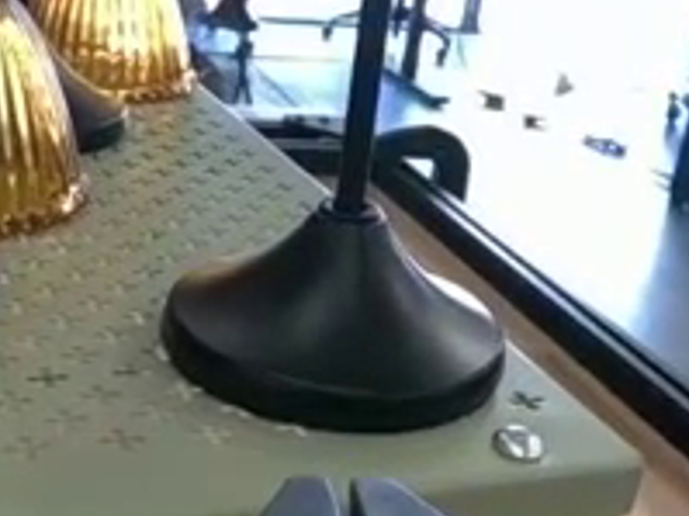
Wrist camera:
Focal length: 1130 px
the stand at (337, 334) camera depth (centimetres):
21
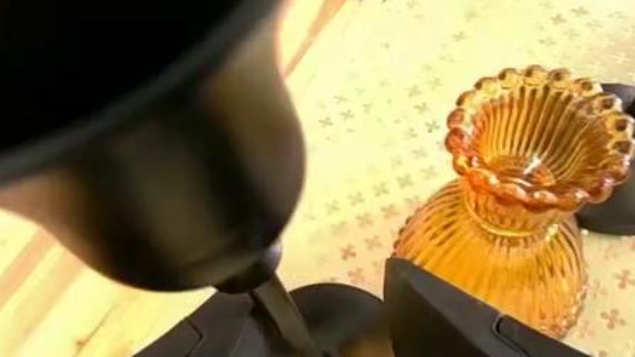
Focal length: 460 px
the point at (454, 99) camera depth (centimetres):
40
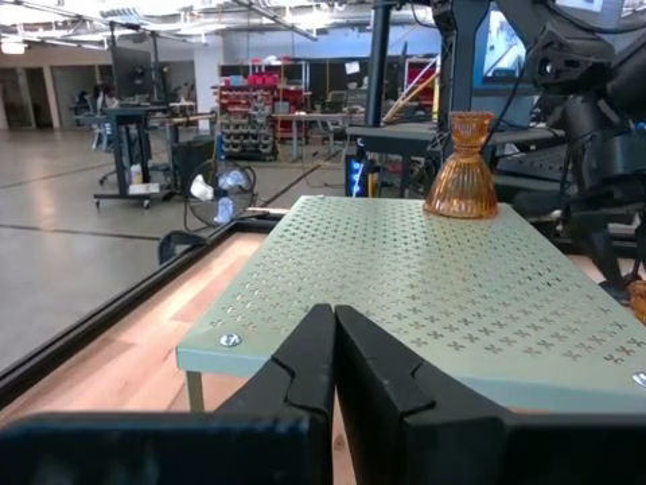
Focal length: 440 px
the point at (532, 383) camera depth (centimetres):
17
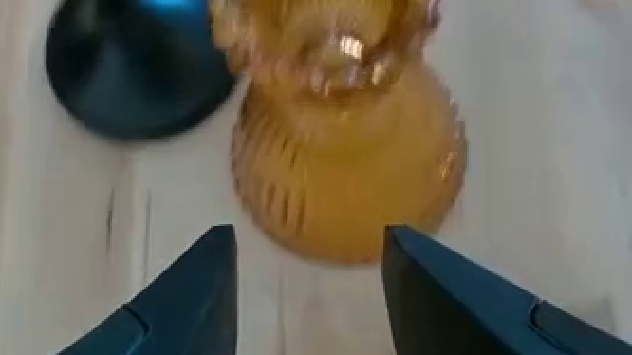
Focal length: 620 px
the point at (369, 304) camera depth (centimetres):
18
